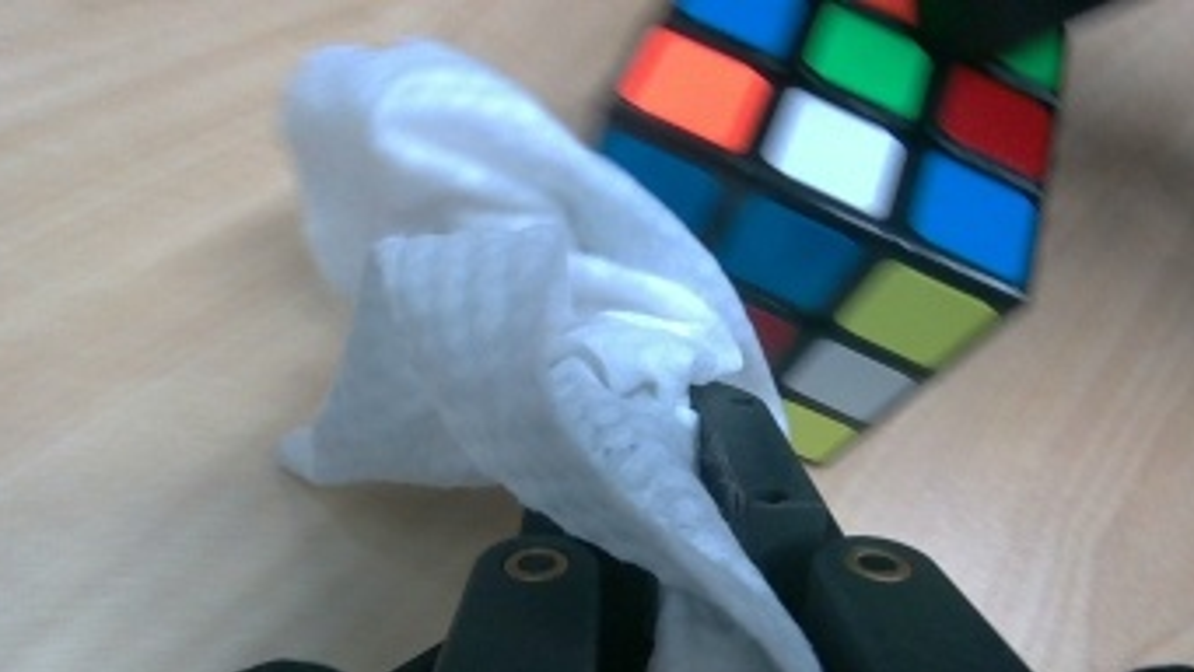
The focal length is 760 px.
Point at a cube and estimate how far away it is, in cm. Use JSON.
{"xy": [870, 159], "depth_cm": 9.2}
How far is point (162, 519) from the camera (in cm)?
11.2
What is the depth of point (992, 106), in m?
0.098
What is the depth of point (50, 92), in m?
0.139
